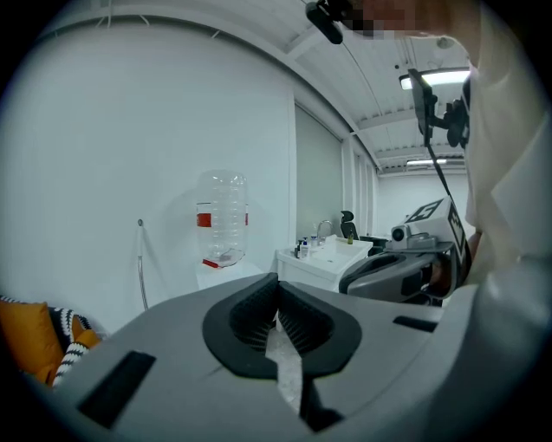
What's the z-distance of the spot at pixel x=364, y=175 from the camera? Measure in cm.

283.4 centimetres

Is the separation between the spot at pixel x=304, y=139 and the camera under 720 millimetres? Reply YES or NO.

NO

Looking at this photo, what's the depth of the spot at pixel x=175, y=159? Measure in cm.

56.3 centimetres

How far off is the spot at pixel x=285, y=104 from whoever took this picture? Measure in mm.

1030 millimetres

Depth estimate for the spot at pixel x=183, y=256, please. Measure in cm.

62.3 centimetres

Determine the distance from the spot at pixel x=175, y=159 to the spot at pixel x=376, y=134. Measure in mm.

3640 millimetres

